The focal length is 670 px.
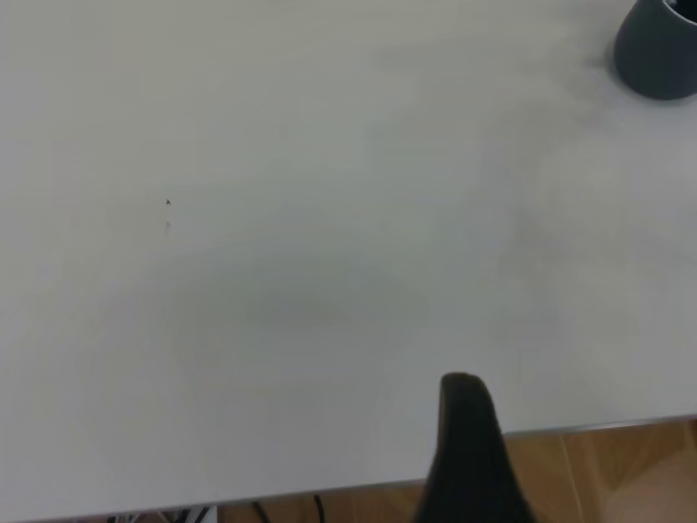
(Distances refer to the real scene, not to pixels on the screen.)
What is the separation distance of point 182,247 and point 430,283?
0.20m

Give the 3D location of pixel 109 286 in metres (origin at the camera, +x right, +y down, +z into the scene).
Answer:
(-0.186, 0.013, 0.508)

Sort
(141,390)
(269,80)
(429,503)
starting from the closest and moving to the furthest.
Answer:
(429,503), (141,390), (269,80)

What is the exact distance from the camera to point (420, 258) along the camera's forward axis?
0.53m

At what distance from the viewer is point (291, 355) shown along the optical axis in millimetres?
491

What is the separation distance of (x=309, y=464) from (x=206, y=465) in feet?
0.23

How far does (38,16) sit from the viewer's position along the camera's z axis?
24.14 inches

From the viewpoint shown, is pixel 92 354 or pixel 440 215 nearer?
pixel 92 354

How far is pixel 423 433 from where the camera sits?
47.2 centimetres

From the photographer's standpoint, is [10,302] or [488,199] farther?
[488,199]

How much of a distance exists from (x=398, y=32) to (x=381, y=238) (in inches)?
8.48

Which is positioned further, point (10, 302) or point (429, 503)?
point (10, 302)

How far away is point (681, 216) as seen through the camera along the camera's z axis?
0.55m

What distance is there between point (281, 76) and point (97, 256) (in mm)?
224

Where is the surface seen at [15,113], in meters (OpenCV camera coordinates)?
(-0.287, -0.132, 0.569)

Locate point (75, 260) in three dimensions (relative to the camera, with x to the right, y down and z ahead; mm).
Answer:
(-215, -7, 515)

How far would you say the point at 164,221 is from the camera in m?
0.53

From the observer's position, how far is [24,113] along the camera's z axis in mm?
569

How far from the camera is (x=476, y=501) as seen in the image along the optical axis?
0.282 feet

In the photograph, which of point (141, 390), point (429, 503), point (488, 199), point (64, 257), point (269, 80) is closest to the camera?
point (429, 503)

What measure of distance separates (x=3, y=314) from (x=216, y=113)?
0.761 ft

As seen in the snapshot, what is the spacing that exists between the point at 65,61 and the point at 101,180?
0.428 feet

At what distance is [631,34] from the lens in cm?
56.3
